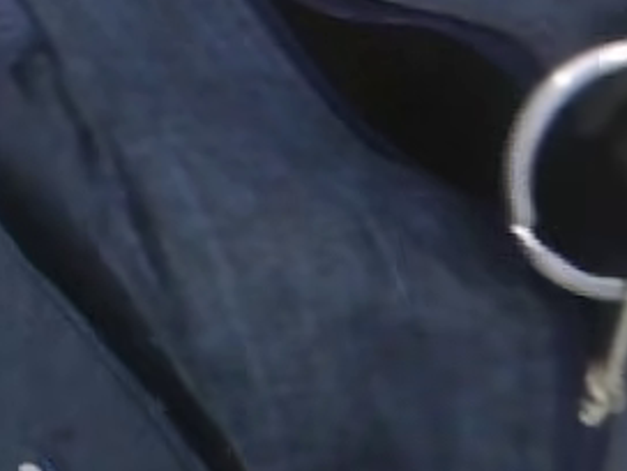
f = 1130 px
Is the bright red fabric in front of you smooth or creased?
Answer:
The fabric isn't bright red; it's dark blue, and it looks slightly creased.
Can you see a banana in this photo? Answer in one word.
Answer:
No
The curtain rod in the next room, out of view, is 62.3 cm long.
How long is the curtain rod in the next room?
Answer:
62.3 cm
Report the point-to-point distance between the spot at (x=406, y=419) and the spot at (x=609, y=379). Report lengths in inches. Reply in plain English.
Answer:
Measured in 3D, the distance from the spot at (x=406, y=419) to the spot at (x=609, y=379) is 1.0 inches.
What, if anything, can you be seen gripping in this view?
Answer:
Nothing that can be seen
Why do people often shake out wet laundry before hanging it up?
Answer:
Shaking it out helps remove wrinkles and lets it dry more evenly.
